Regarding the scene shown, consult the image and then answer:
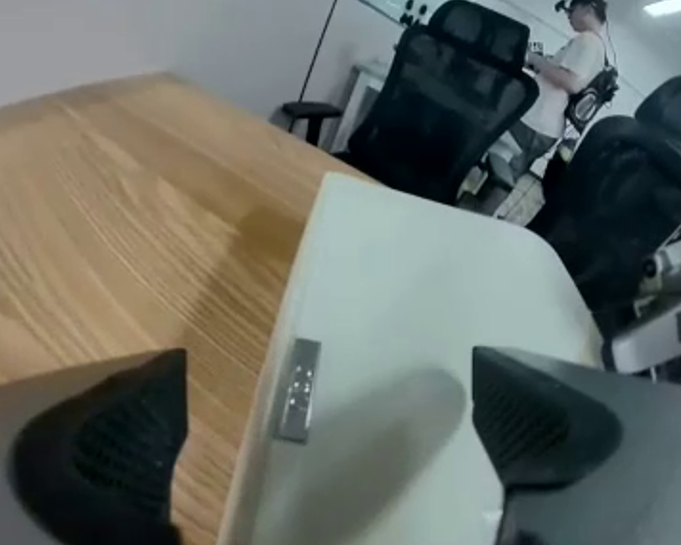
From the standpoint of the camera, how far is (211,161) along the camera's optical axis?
0.826ft

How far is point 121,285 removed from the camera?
0.15 metres

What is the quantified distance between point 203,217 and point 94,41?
318mm

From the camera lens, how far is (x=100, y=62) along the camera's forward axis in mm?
247

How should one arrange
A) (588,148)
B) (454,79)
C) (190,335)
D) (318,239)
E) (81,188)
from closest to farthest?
(318,239), (190,335), (81,188), (588,148), (454,79)

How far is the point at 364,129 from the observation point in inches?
38.14

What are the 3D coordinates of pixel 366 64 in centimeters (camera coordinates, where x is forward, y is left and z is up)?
(105.8, -12.3, 91.2)

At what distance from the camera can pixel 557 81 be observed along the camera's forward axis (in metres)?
0.97

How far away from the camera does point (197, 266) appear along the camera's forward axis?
17.9 centimetres

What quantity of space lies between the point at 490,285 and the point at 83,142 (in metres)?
0.35

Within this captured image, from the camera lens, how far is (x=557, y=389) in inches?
2.16

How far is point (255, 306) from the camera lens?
6.98 inches

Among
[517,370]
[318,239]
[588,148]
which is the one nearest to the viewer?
[517,370]

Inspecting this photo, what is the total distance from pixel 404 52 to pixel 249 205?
0.95m

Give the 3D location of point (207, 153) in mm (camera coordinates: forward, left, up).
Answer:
(256, 135, 116)

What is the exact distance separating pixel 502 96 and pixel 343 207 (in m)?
0.93

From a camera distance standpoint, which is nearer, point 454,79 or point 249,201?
point 249,201

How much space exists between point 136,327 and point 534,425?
17.4 centimetres

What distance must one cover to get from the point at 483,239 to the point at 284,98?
0.79 metres

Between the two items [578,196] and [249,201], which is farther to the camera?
[578,196]

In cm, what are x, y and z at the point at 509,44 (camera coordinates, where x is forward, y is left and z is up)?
(64.6, -54.3, 67.8)

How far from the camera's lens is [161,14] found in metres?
0.27

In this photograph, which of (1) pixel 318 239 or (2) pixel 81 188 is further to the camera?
(2) pixel 81 188
